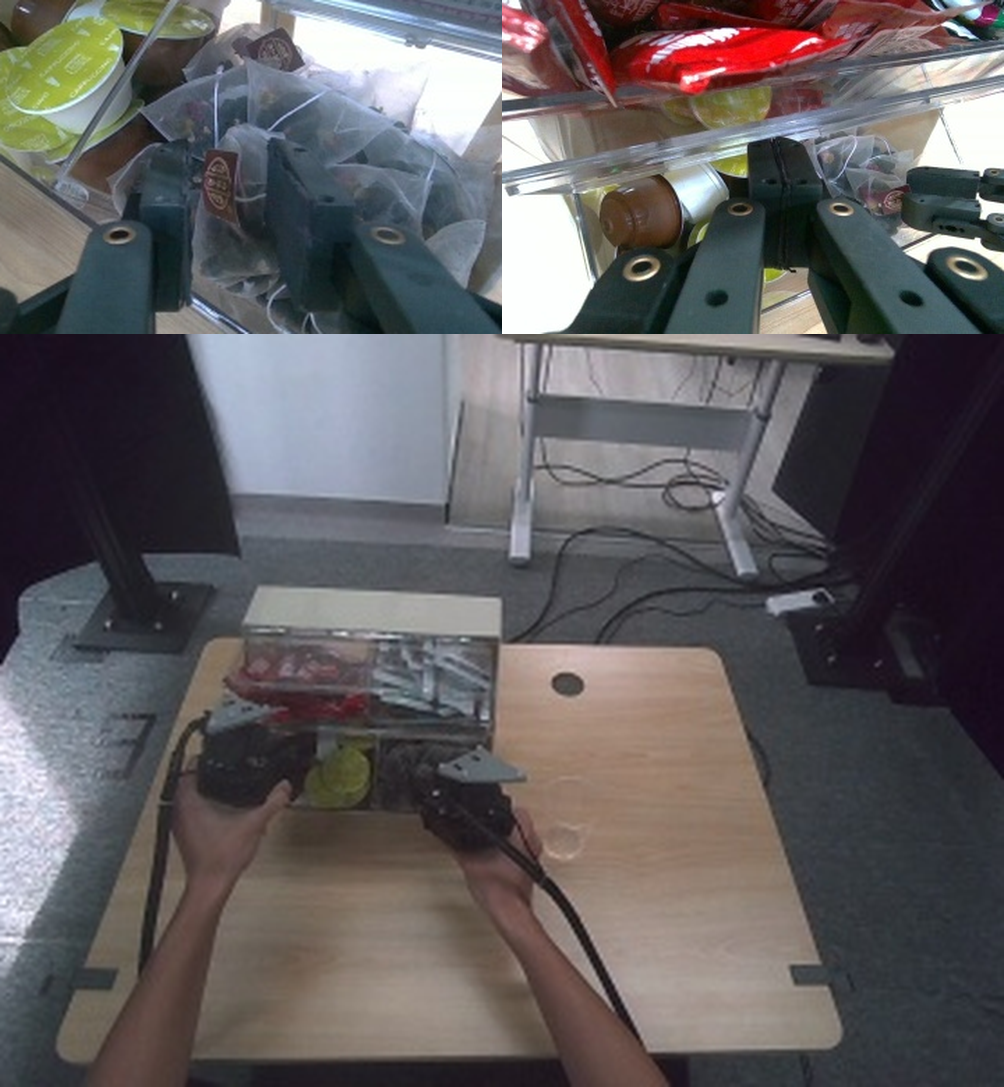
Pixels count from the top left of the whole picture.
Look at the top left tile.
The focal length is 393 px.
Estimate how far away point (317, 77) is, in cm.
16.7
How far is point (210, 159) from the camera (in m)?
0.100
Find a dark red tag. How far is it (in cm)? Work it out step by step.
Pixel: (221, 180)
Edges: (220, 150), (220, 217)
Size in the image = 217 − 150 = 67 px
Physical size ≈ 1.7 cm
Depth = focal length × physical size / size in the image = 393 × 1.7 / 67 = 10.0 cm
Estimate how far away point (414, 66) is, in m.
0.149
